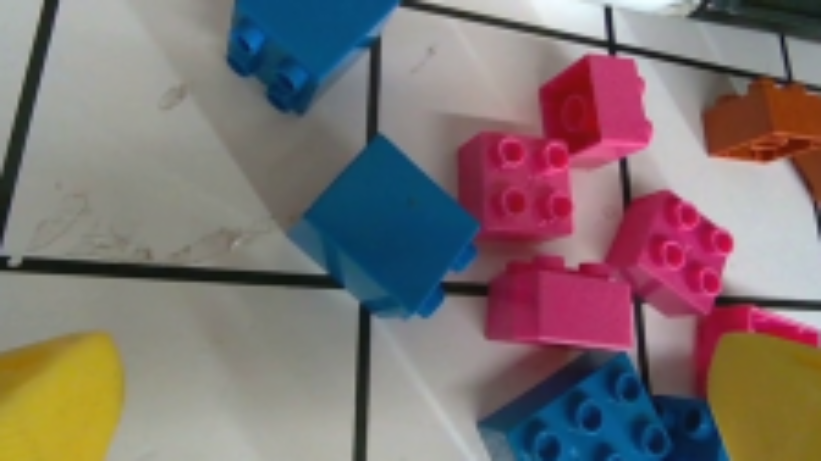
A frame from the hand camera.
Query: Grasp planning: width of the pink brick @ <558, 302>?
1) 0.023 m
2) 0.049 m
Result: 1) 0.023 m
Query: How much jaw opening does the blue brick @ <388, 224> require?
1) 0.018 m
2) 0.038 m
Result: 2) 0.038 m
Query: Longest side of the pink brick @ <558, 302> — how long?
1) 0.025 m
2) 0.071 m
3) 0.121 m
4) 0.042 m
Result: 4) 0.042 m
